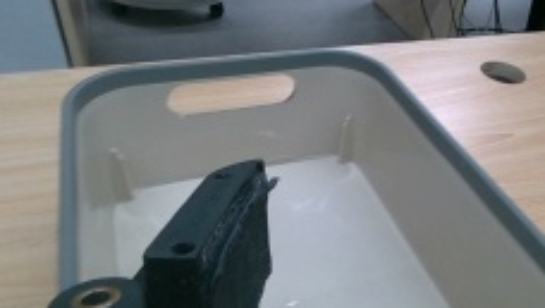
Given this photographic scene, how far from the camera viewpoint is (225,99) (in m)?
0.474

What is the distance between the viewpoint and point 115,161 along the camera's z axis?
34.3cm

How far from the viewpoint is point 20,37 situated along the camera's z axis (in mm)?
1378

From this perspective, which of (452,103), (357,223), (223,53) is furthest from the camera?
(223,53)

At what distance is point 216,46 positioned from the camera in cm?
179.2

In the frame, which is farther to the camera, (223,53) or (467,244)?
(223,53)

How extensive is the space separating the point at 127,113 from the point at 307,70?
11.7cm

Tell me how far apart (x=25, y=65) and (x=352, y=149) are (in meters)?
1.253

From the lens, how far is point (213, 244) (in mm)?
77

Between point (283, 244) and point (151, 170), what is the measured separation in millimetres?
103

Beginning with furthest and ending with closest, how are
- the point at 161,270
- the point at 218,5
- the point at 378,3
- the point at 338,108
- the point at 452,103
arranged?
the point at 378,3
the point at 218,5
the point at 452,103
the point at 338,108
the point at 161,270

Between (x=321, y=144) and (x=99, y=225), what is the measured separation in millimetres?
169

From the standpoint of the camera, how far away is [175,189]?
0.369m

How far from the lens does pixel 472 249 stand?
26.0cm

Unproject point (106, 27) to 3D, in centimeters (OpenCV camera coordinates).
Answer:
(-54.8, -42.7, 187.5)

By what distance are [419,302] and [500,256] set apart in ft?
0.228

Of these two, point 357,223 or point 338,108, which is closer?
point 357,223

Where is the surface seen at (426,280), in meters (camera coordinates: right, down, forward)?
(0.094, 0.077, 0.303)

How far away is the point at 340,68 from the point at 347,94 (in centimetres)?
2.0

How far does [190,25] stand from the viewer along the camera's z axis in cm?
191.1

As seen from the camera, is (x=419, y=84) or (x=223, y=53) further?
(x=223, y=53)

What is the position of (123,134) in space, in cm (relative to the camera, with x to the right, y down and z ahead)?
(-9.0, -1.2, 34.1)

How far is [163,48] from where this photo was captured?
5.805 feet
